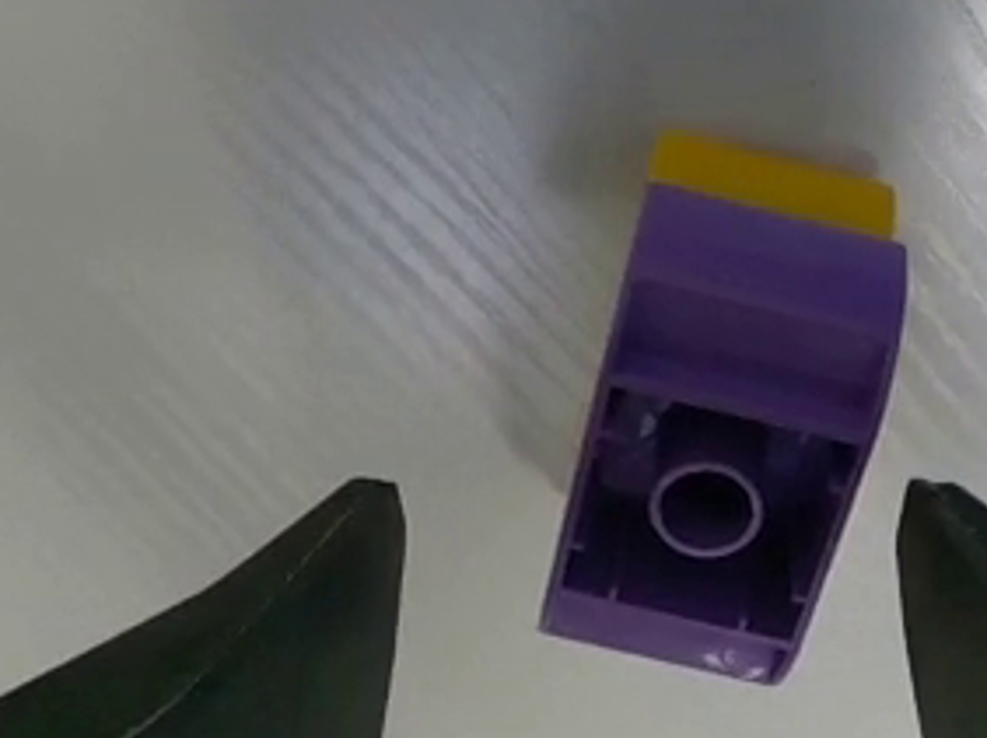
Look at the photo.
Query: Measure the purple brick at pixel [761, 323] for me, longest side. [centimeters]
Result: Roughly 5.7 centimeters at its longest.
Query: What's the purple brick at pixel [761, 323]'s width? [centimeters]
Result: I'd say 3.1 centimeters.
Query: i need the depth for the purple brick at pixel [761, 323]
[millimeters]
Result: The purple brick at pixel [761, 323] sits about 153 millimeters away.
